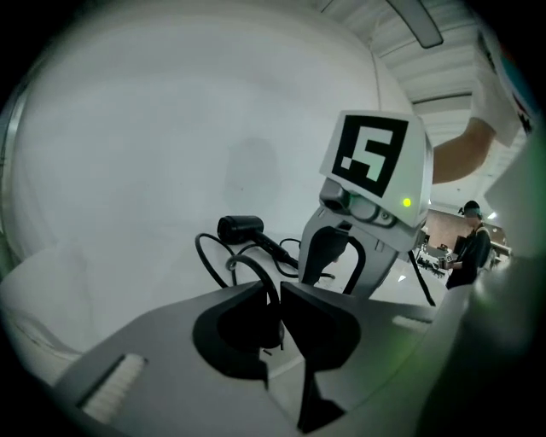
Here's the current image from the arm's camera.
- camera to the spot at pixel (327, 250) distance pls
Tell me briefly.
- Maybe 168 millimetres.
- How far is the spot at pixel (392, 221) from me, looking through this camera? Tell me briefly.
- Approximately 73 millimetres.
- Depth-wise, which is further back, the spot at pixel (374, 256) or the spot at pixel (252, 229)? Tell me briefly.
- My answer is the spot at pixel (252, 229).
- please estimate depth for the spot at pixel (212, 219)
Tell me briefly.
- Somewhere near 426 millimetres.
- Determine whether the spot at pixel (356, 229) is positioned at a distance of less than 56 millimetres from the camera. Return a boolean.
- false
